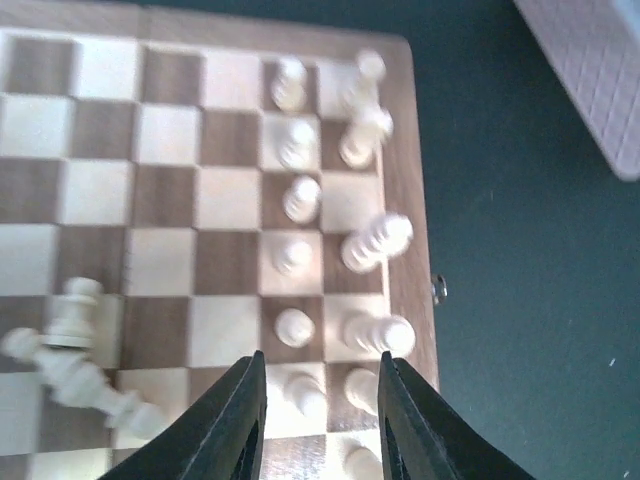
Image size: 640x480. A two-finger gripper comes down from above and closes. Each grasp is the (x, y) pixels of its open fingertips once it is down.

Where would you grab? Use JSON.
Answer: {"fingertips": [[350, 198], [365, 98]]}

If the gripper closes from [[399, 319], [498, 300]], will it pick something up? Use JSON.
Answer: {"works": false, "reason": "finger_hits_object"}

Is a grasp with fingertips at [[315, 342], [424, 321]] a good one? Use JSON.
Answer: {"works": true}

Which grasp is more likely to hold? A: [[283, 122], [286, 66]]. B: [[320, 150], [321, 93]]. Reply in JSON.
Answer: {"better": "A", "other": "slips"}

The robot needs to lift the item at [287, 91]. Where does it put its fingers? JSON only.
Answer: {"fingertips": [[267, 78], [306, 112]]}

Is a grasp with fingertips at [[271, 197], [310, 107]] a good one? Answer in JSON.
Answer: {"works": false, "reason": "blocked"}

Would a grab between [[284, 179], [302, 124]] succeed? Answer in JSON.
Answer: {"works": true}

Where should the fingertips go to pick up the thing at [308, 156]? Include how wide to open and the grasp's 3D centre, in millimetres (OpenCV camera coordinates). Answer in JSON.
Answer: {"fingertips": [[273, 161], [318, 142]], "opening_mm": 25, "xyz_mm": [-12, -44, 189]}

